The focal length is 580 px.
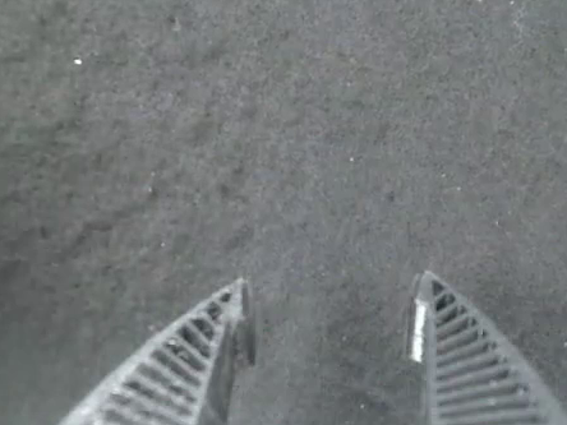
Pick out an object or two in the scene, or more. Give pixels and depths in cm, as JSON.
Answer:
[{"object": "black cloth", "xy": [416, 79], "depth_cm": 17.7}]

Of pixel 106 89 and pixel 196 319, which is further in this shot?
pixel 106 89

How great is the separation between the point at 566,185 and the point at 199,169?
10.7 cm

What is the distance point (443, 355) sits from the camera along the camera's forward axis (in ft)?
0.354

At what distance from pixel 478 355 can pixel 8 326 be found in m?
0.122

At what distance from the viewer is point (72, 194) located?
0.168 meters

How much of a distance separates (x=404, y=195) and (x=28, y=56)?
120 millimetres

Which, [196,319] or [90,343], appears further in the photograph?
[90,343]

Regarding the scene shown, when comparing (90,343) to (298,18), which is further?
(298,18)

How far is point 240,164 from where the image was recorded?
17.0 cm

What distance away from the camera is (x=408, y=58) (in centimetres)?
17.9

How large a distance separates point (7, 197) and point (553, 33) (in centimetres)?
17.2

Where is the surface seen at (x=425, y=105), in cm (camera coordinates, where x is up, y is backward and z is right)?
(3.3, -17.5, 4.3)

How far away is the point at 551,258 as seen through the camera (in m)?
0.162

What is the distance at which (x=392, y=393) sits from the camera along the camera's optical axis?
15.2 centimetres

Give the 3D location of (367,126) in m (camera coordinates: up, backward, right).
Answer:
(0.026, -0.173, 0.025)

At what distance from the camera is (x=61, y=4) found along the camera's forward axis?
18.5 centimetres

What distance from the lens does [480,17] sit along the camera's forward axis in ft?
0.600
